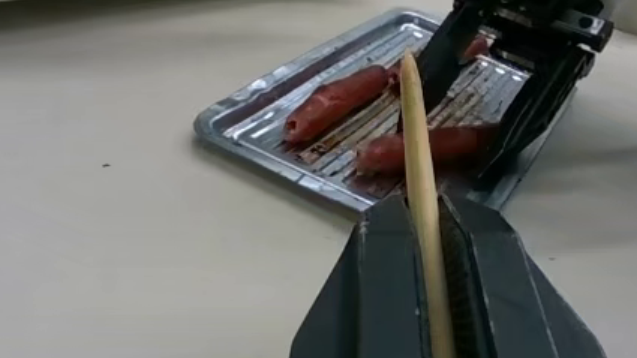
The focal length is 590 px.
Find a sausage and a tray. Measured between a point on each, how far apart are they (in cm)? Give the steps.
Sausage: pixel (345, 95), depth ≈ 28.8 cm
Tray: pixel (242, 125), depth ≈ 27.2 cm
Gap in the image plane ≈ 5.0 cm
Depth gap = 28.8 - 27.2 = 1.6 cm
Straight-line distance = √(gap in the image plane² + depth gap²) = √(5.0² + 1.6²) = 5.2 cm
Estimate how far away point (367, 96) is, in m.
0.304
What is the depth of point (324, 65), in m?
0.333
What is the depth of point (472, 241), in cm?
7.7
